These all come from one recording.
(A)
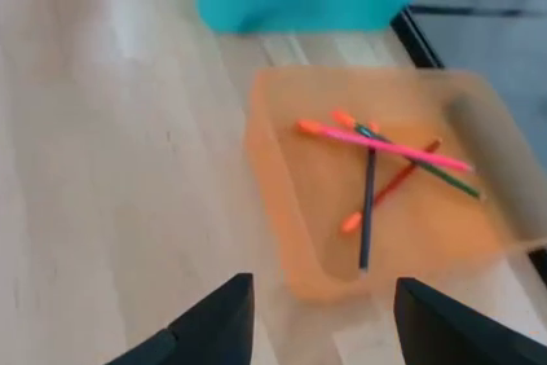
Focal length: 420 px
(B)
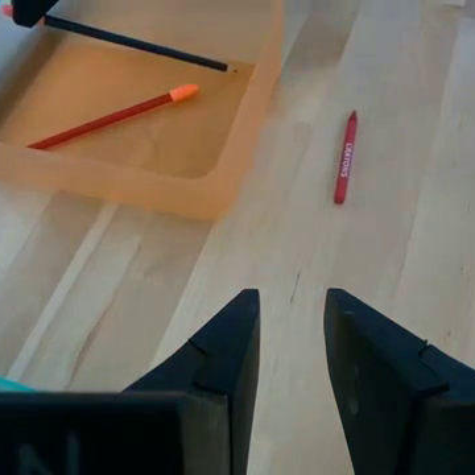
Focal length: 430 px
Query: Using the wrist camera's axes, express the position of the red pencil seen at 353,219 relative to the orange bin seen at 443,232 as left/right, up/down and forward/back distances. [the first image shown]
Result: Left 9.1 centimeters, then up 1.1 centimeters, then back 3.6 centimeters.
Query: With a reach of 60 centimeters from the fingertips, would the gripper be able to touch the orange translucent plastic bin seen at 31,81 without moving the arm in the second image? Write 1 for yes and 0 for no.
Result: 1
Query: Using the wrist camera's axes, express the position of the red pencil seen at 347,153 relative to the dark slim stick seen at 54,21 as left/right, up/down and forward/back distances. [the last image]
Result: Right 26.7 centimeters, then down 14.5 centimeters, then back 7.5 centimeters.
